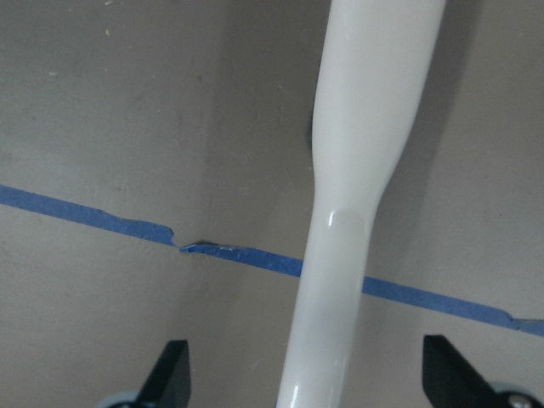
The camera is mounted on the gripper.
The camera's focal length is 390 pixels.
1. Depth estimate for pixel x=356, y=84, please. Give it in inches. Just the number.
5.7
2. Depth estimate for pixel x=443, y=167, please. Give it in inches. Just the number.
7.8
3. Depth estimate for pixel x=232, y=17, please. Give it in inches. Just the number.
7.2
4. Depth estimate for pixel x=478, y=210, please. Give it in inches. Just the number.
8.0
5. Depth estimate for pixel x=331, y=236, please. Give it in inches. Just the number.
5.9
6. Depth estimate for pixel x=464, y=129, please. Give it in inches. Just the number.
7.6
